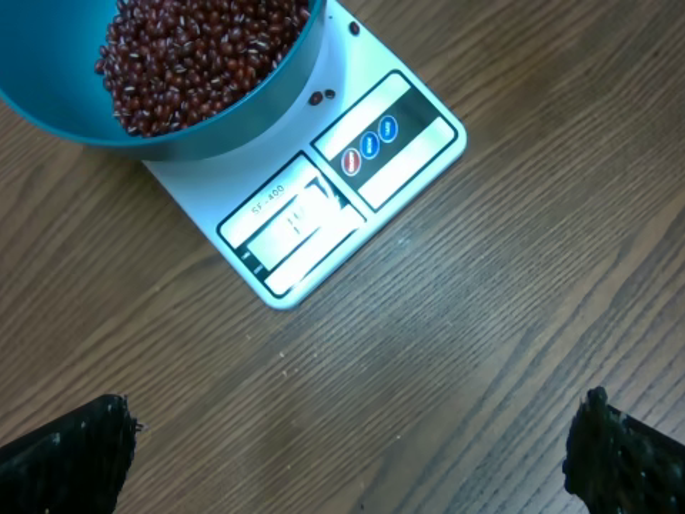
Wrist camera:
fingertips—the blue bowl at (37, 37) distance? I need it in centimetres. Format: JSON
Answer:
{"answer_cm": 25.8}
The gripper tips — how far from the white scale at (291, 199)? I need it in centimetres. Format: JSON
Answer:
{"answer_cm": 18.6}
